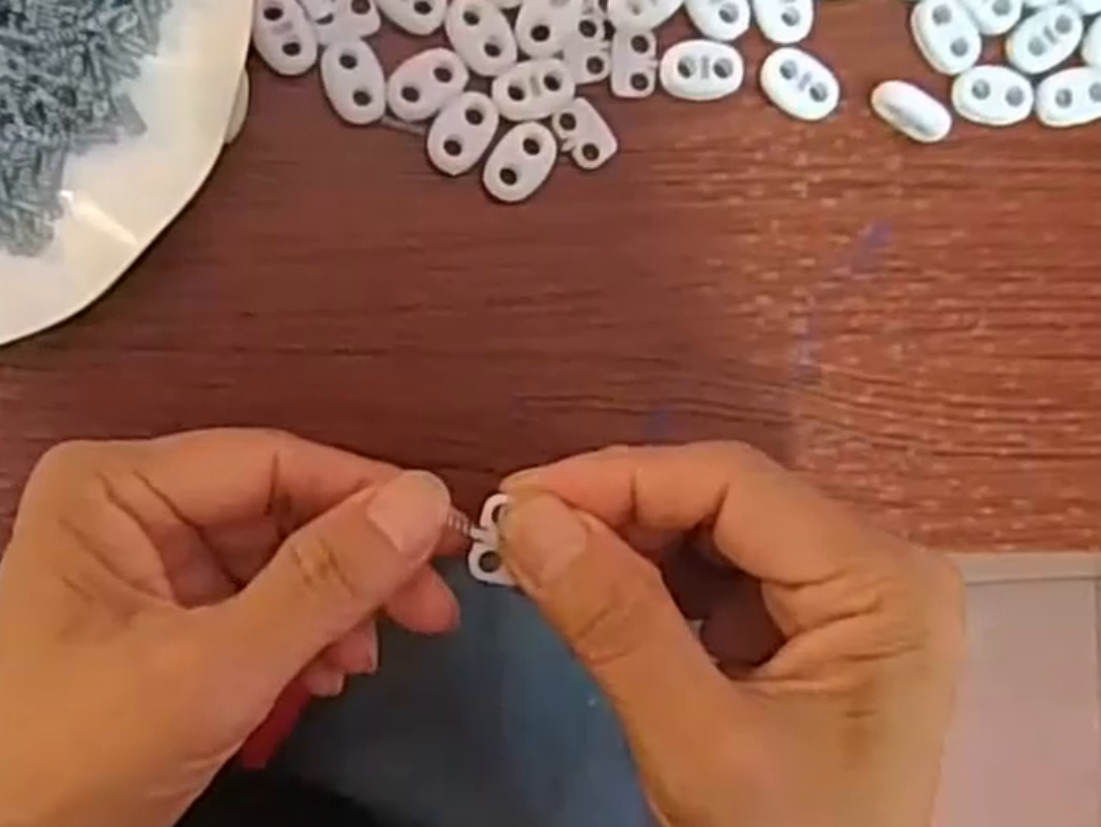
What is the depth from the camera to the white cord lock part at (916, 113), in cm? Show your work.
Edge pixels: (873, 89), (948, 136)
Real size across the view ≈ 2.4 cm
Size in the image = √((948 - 873)² + (136 - 89)²) = 89 px
Focal length ≈ 1140 px
Depth = focal length · real size / size in the image = 1140 · 2.4 / 89 = 30.7 cm
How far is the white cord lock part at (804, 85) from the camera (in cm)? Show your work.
Edge pixels: (759, 86), (839, 86)
Real size across the view ≈ 2.2 cm
Size in the image = 839 - 759 = 80 px
Depth = focal length · real size / size in the image = 1140 · 2.2 / 80 = 31.4 cm
